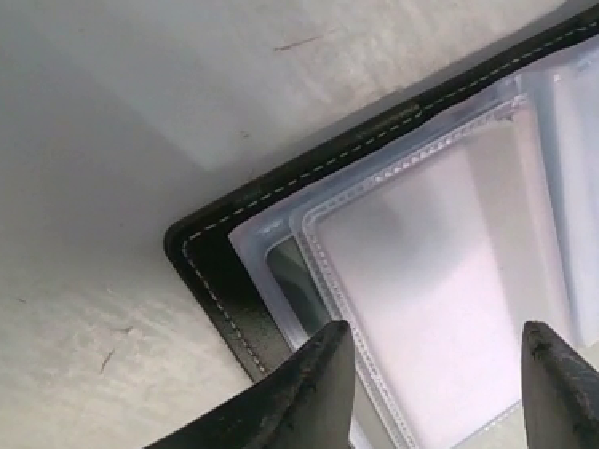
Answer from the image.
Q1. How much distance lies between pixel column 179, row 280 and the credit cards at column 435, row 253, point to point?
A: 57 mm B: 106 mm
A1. A

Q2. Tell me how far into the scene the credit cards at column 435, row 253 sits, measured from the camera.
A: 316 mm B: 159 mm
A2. B

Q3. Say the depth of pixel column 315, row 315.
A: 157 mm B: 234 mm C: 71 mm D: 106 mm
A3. A

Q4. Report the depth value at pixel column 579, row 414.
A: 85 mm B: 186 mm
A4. A

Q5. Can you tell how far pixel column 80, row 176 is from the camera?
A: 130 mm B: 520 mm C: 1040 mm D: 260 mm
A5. A

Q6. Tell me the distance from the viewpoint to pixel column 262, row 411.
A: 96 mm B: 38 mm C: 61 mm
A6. A

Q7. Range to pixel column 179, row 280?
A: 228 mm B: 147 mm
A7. B

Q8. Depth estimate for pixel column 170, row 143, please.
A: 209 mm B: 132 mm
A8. B

